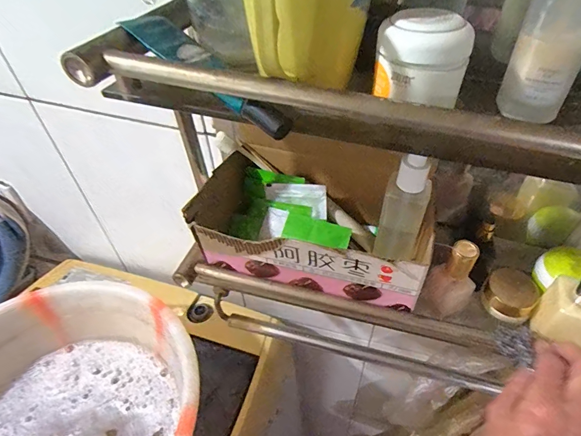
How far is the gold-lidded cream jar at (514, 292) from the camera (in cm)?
40.1
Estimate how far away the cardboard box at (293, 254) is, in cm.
40.0
